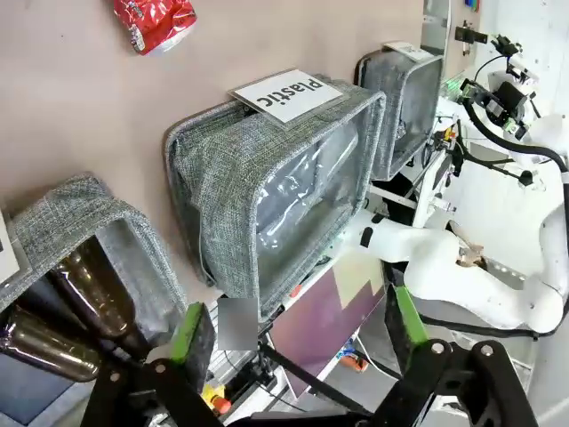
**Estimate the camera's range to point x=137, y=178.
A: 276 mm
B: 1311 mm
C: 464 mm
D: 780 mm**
A

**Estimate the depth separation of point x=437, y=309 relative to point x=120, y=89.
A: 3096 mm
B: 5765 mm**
A

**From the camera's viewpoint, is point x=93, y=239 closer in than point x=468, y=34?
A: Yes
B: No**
A

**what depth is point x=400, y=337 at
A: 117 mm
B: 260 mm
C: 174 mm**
A

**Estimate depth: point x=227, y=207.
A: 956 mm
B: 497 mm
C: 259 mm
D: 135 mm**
C

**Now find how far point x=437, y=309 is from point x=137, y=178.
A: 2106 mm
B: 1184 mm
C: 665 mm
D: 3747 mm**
D

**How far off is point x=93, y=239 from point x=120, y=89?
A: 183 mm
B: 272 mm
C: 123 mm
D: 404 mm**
C

